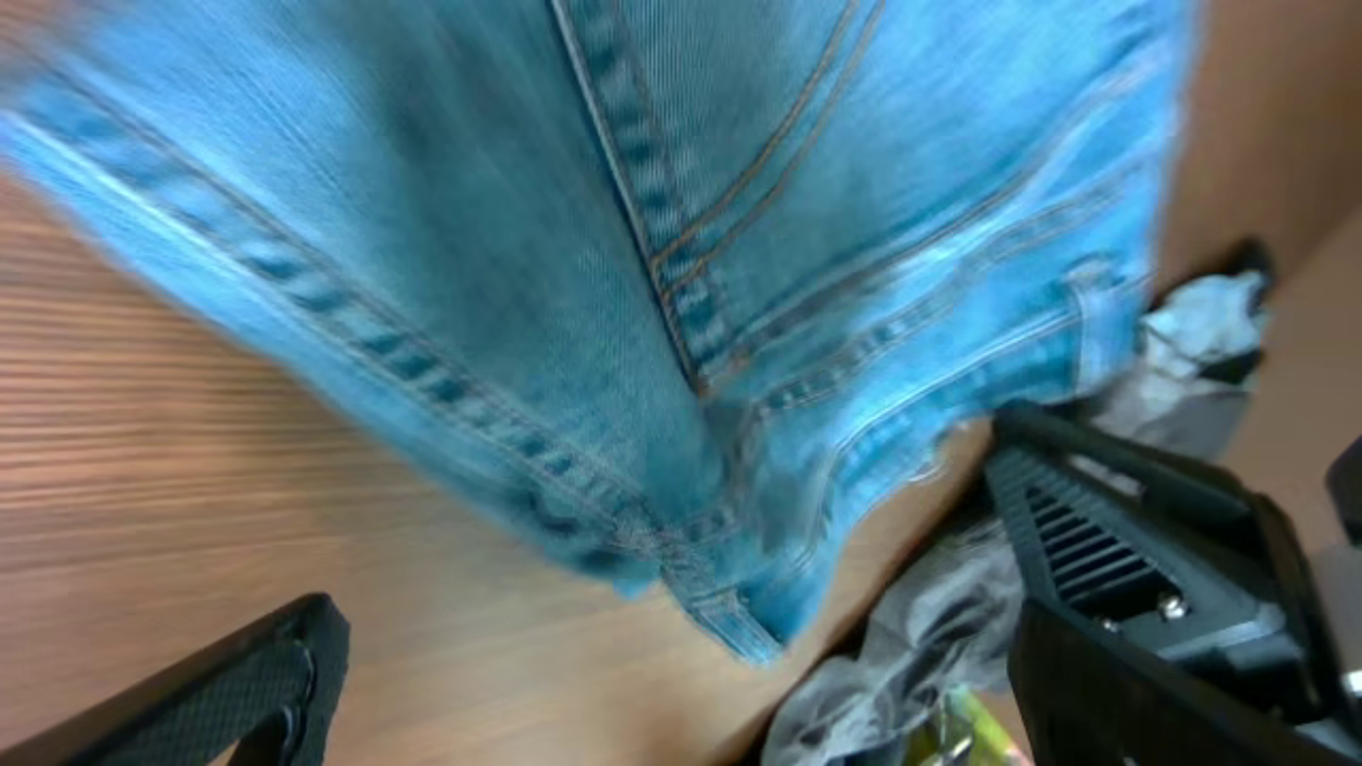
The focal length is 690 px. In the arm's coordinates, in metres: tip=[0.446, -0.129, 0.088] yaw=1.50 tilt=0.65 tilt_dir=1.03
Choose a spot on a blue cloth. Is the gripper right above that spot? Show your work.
Blue cloth: pixel (654, 245)
Where the gripper would land: (442, 298)
Error right in the picture ≈ 0.057 m
Error up in the picture ≈ -0.006 m (measured parallel to the ground, though from here the point appears above the landing spot)
Picture right, in the arm's axes = (cos(yaw), sin(yaw)) = (cos(1.50), sin(1.50)) = (0.071, 0.997)
Picture up, in the arm's axes = (-sin(yaw), cos(yaw)) = (-0.997, 0.071)
Move = error right · picture right + error up · picture up = 0.057 · (0.071, 0.997) + (-0.006) · (-0.997, 0.071) = (0.010, 0.056) m
New position = tip + move = (0.446, -0.129) + (0.010, 0.056) = (0.456, -0.073) m
Length of the move = √(0.010² + 0.056²) = 0.057 m
Lined up (within 0.02 m)? 0.057 ≥ 0.02, so no
